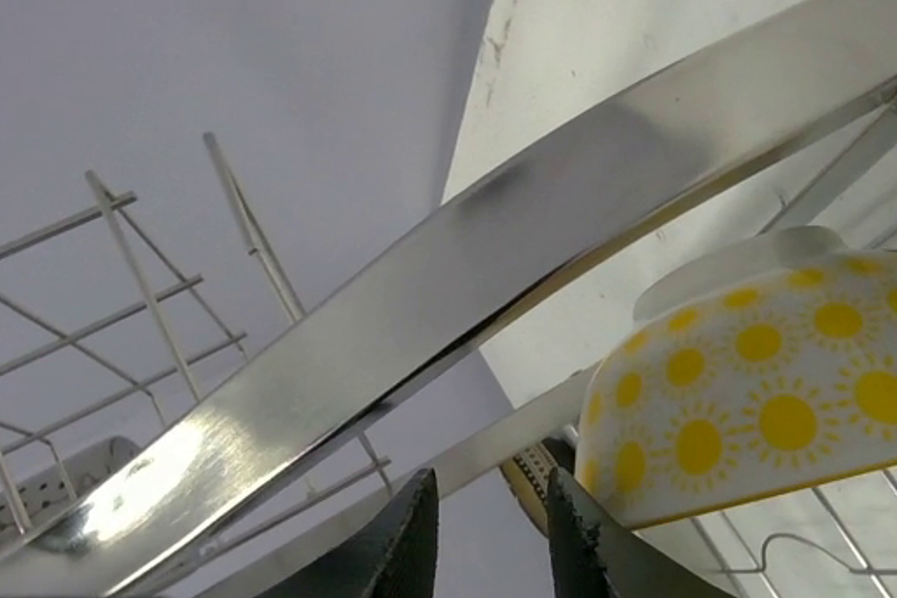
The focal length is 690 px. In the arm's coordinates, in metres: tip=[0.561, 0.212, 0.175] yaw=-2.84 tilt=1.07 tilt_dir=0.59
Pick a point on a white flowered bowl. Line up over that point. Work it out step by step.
White flowered bowl: pixel (831, 366)
Going straight down, the gripper lands at: (599, 413)
Offset right in the image ≈ 0.023 m
Offset up in the image ≈ 0.037 m
Image right, in the arm's axes = (cos(yaw), sin(yaw)) = (cos(-2.84), sin(-2.84)) = (-0.955, -0.297)
Image up, in the arm's axes = (-sin(yaw), cos(yaw)) = (0.297, -0.955)
Move = offset right × image right + offset up × image up = 0.023 × (-0.955, -0.297) + 0.037 × (0.297, -0.955) = (-0.011, -0.042) m
Goal = tip + move = (0.561, 0.212) + (-0.011, -0.042) = (0.550, 0.170) m
Length of the move = √((-0.011)² + (-0.042)²) = 0.043 m
Lined up to begin with (within 0.02 m)? 0.043 ≥ 0.02, so no
